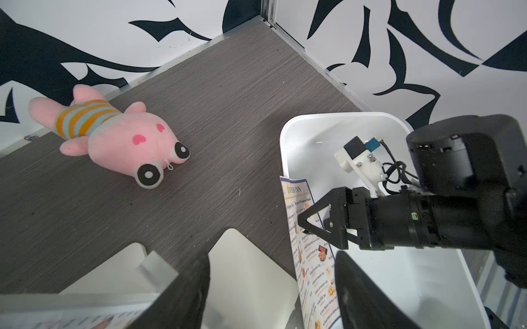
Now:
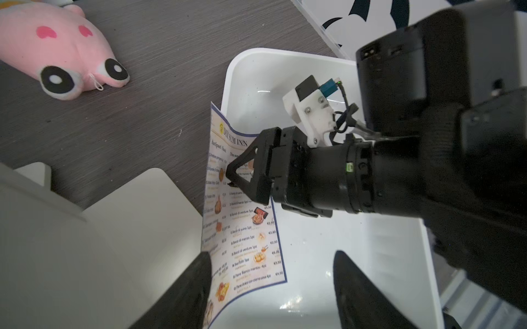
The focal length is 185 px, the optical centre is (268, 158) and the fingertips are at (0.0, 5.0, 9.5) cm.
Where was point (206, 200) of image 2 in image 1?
[294, 256]
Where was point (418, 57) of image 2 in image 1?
[464, 153]
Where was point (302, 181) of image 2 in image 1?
[375, 227]
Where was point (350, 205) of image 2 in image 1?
[420, 243]
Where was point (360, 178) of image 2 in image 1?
[426, 224]
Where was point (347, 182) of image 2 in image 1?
[415, 227]
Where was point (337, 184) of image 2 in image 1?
[407, 228]
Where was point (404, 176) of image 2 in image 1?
[463, 224]
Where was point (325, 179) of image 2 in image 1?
[393, 225]
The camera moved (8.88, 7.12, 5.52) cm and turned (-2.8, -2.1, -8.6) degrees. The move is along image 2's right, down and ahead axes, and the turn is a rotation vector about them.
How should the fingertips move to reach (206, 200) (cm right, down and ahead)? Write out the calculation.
Same point in image 1: (294, 256)
Lens distortion: small
Without the rotation = (294, 256) rotated by (2.8, 2.1, 8.6) degrees = (286, 248)
Shift in x = 286 - 206 = 80 px
Pixels from centre = 286 - 268 = 18 px
Depth = (focal length * move right - pixels from centre * move ahead) / shift = (185 * 8.88 - 18 * 5.52) / 80 = (1642.8 - 99.36) / 80 = 1543.44 / 80 = 19.3 cm
Right of the camera ~ -6.4 cm
Down from the camera ~ 4.1 cm
From the fingertips = (right, down, depth) - fingertips = (-6.4, 4.1, 19.3) - (0.0, 5.0, 9.5) = (-6.4, -0.9, 9.8) cm
Is that point where the fingertips would close? no
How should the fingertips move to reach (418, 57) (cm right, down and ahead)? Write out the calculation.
Same point in image 1: (464, 153)
Lens distortion: small
Without the rotation = (464, 153) rotated by (2.8, 2.1, 8.6) degrees = (478, 175)
Shift in y = 175 - 57 = 118 px
Pixels from centre = 175 - 158 = 17 px
Depth = (focal length * move down - pixels from centre * move ahead) / shift = (185 * 7.12 - 17 * 5.52) / 118 = (1317.2 - 93.84) / 118 = 1223.36 / 118 = 10.4 cm
Right of the camera ~ 8.5 cm
Down from the camera ~ -5.3 cm
From the fingertips = (right, down, depth) - fingertips = (8.5, -5.3, 10.4) - (0.0, 5.0, 9.5) = (8.5, -10.3, 0.9) cm
Is that point where the fingertips would close? no
